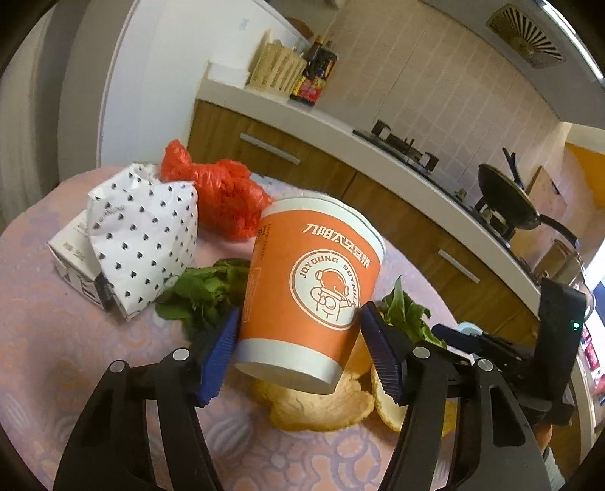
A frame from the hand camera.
The camera depth at the point at (252, 98) is 15 in.
The camera depth at the point at (417, 117) is 30 in.
The camera depth at the point at (212, 363) is 3 in.
The camera depth at the point at (428, 260) is 18 in.
The camera depth at the point at (196, 182) is 6 in.
The camera depth at the point at (444, 159) is 31 in.
The point at (207, 294) is at a depth of 5 in.
